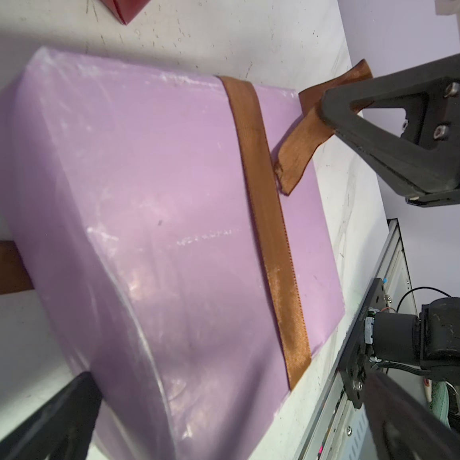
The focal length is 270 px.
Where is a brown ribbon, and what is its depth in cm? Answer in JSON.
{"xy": [240, 92], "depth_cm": 12.3}
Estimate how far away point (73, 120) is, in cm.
6.8
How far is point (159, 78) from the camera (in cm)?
9.0
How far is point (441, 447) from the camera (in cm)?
6.5
